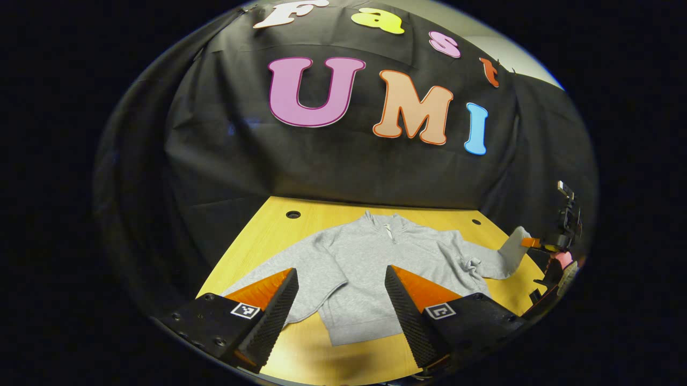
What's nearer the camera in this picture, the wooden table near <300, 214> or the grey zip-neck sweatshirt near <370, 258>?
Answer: grey zip-neck sweatshirt
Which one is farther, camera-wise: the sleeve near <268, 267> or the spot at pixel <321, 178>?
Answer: spot at pixel <321, 178>
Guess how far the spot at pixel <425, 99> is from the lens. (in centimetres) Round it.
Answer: 49
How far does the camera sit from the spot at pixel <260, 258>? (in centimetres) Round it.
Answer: 36
